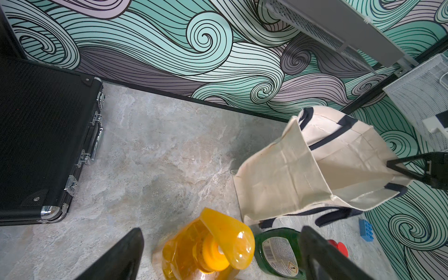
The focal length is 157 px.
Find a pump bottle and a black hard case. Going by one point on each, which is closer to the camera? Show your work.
Pump bottle: at (206, 247), depth ≈ 15.3 cm
Black hard case: at (41, 140), depth ≈ 27.3 cm
Compare the depths: 15.3 < 27.3
Closer: pump bottle
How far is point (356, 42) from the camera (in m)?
0.340
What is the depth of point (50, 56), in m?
0.408
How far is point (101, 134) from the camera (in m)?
0.371
